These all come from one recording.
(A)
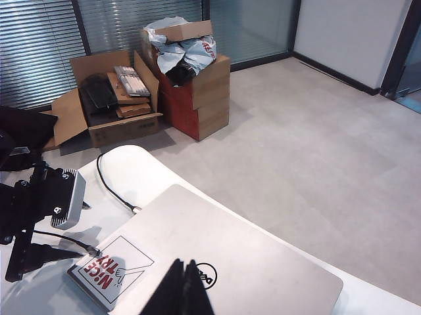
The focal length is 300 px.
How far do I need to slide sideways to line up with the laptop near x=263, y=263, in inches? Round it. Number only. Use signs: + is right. +3
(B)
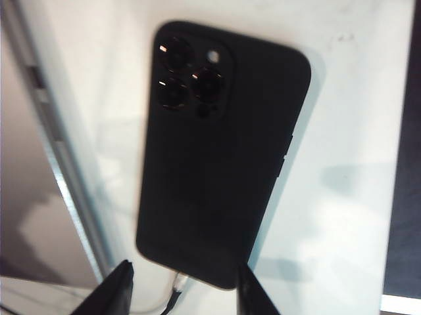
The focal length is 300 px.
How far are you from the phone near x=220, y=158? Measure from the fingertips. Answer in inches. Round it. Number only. 3
